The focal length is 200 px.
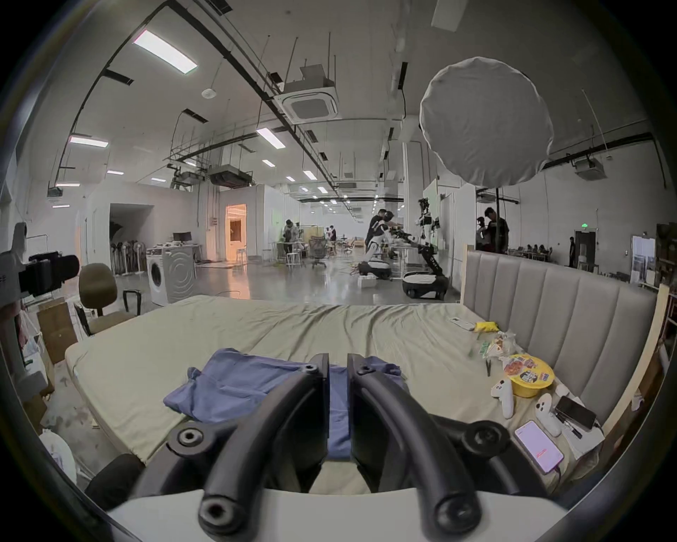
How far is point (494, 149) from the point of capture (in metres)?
0.792

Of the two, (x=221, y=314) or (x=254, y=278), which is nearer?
(x=221, y=314)

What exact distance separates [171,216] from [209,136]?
3421 mm

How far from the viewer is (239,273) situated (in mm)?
5179

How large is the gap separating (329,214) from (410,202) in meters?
3.110

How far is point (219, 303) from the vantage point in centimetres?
117.2

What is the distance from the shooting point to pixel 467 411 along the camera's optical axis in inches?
13.93

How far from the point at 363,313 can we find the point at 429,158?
642.7 cm

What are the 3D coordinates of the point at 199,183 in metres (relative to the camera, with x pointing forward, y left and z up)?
(6.345, 5.658, 3.563)

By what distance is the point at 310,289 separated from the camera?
12.022ft

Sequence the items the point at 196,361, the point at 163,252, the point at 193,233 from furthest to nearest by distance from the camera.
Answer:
the point at 193,233, the point at 163,252, the point at 196,361

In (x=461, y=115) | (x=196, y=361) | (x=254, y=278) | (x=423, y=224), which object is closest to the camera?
(x=196, y=361)

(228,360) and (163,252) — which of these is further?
(163,252)

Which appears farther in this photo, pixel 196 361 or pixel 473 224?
pixel 473 224

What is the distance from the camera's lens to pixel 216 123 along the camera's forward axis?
490.5cm

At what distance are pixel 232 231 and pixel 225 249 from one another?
2.616 feet

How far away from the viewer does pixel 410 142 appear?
534.8cm

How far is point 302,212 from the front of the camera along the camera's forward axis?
7.589 metres

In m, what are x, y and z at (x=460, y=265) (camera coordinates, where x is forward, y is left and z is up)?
(2.875, -1.983, 0.089)

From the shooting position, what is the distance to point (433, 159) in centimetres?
536.2

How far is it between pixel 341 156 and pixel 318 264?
5033 millimetres

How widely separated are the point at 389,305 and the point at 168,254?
9.075 feet

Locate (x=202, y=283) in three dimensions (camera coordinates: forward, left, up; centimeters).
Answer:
(390.5, 311.8, -27.9)
